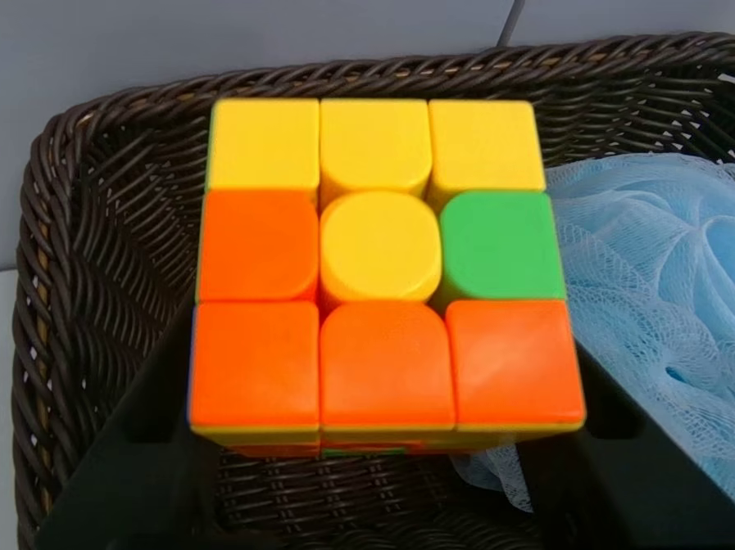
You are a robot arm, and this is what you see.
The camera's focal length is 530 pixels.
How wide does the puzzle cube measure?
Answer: 19 mm
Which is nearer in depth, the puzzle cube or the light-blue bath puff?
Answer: the puzzle cube
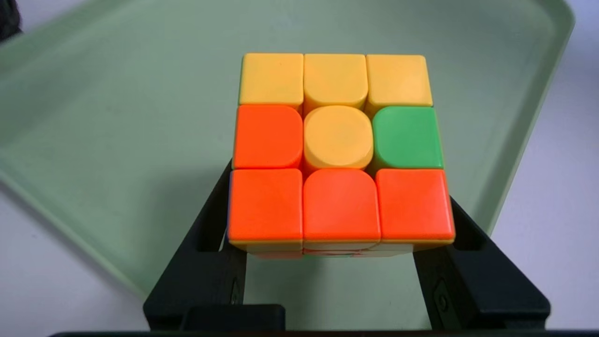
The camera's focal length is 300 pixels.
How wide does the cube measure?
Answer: 20 mm
